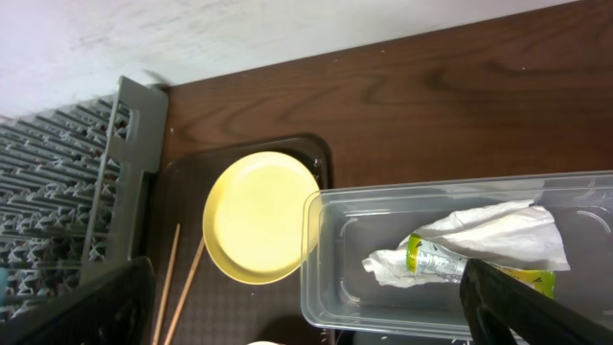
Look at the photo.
Query: How much approach distance remains between the fingertips and the yellow plate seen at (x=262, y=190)? Reply in plain English.
Result: 0.338 m more.
Query: Would lining up on the yellow plate mean heading right?
Result: nope
